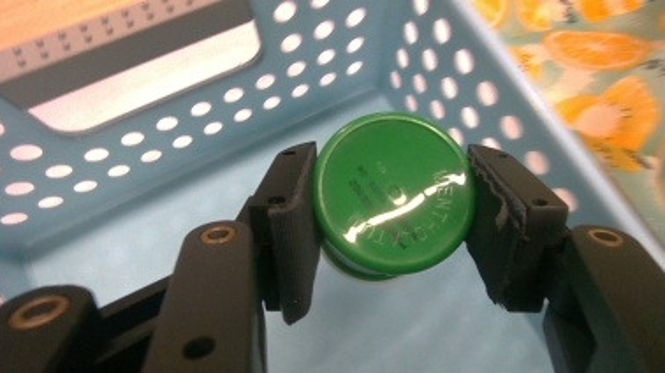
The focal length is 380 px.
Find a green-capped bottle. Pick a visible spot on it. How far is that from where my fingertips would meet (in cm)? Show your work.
Where the fingertips would meet: at (382, 194), depth ≈ 10.8 cm
Green-capped bottle: at (393, 203), depth ≈ 8.2 cm
Forward = object depth - fingertip depth = 8.2 - 10.8 = -2.6 cm
Right of the fingertips ≈ 0.1 cm
Down from the fingertips ≈ 0.3 cm
Total distance = √(forward² + right² + down²) = √((-2.6)² + 0.1² + 0.3²) = 2.6 cm
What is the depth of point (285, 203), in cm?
7.7
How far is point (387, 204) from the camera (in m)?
0.08
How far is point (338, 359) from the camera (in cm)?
16.9
